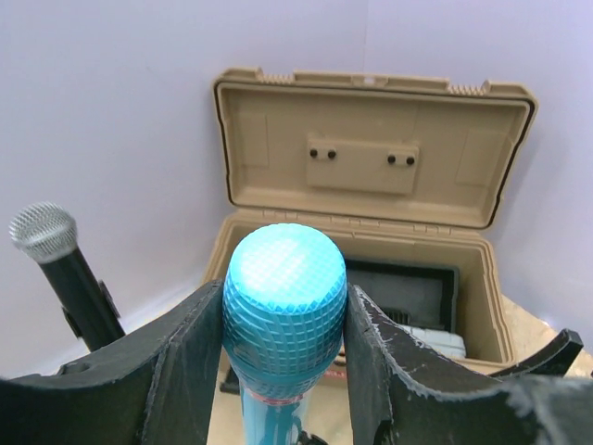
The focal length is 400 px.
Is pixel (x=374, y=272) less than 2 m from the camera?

Yep.

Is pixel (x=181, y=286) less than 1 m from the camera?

Yep.

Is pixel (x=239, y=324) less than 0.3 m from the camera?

Yep.

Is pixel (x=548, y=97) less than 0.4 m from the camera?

Nope.

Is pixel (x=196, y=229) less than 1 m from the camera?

Yep.

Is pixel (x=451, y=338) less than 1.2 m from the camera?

Yep.

